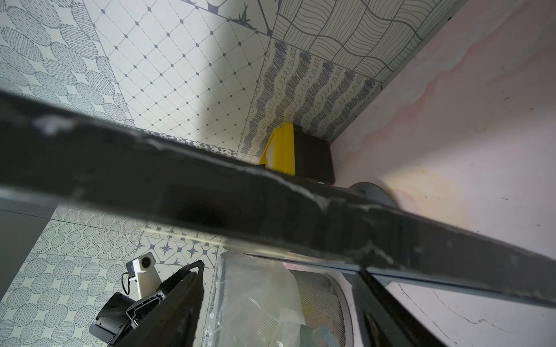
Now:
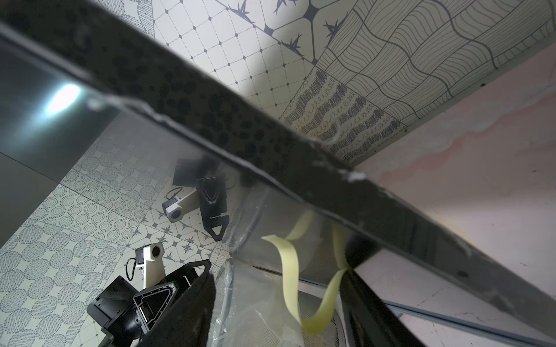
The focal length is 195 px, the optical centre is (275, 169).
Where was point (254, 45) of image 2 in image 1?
[203, 29]
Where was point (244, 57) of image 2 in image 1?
[197, 44]
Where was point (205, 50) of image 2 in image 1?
[155, 46]
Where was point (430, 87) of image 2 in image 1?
[396, 34]
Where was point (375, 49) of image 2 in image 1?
[329, 4]
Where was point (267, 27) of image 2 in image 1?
[210, 5]
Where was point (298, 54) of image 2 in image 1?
[251, 28]
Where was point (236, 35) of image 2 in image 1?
[182, 21]
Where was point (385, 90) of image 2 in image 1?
[350, 48]
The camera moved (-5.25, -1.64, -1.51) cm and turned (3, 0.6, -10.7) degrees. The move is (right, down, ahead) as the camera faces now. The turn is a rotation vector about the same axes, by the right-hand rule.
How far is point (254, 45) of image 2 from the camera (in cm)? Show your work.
In image 1: (203, 29)
Lens distortion: small, but non-square pixels can throw off triangulation
Estimated depth ≈ 40.6 cm
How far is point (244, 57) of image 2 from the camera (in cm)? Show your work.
In image 1: (197, 44)
Lens distortion: small, but non-square pixels can throw off triangulation
Estimated depth ≈ 43.1 cm
